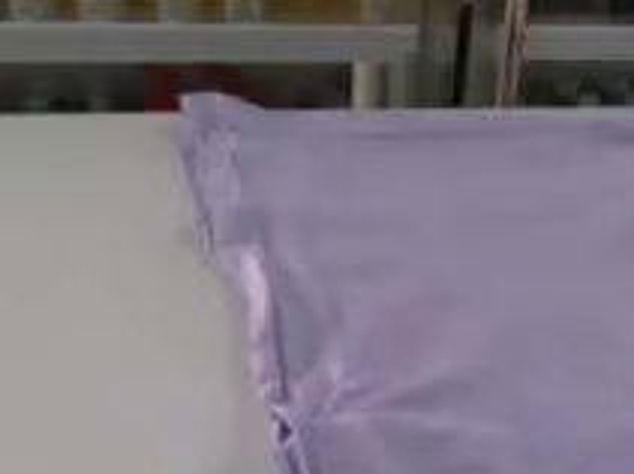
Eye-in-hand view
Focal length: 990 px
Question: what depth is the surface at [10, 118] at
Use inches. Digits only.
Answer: 21.2

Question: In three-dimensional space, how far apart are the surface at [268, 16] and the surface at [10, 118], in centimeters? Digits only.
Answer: 60.7

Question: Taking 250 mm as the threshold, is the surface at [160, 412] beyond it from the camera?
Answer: Yep.

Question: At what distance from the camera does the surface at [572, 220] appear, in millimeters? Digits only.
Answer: 463

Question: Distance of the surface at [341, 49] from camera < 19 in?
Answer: Nope.

